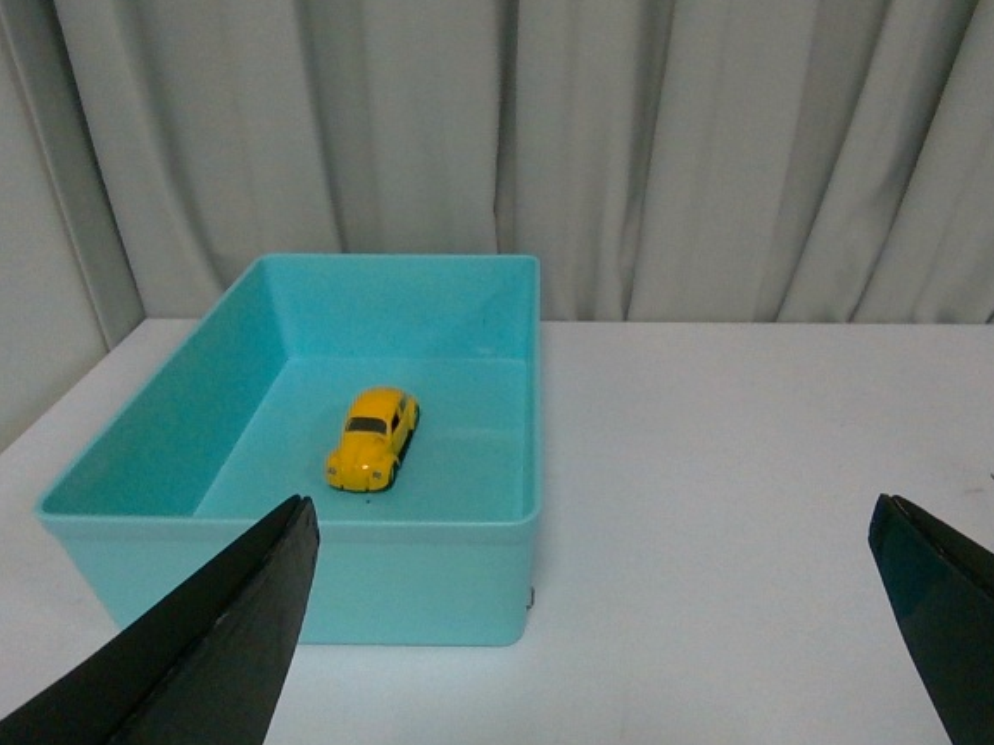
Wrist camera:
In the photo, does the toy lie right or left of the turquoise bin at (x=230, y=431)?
right
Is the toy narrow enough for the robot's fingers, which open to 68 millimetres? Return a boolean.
true
